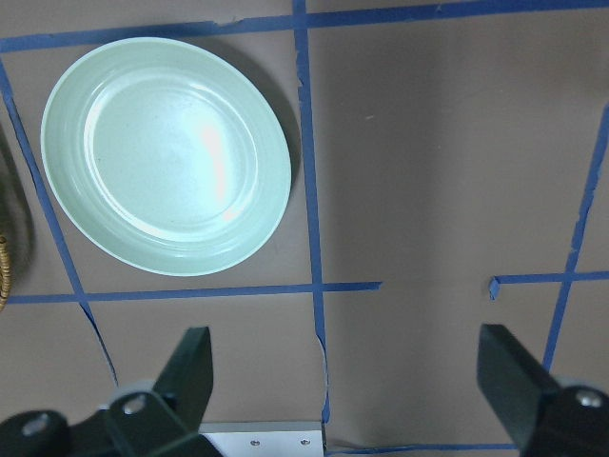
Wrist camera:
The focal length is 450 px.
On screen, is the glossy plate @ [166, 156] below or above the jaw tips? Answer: Above
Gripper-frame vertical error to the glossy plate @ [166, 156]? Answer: Up: 2.1 inches
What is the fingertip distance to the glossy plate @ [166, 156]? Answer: About 10.3 inches
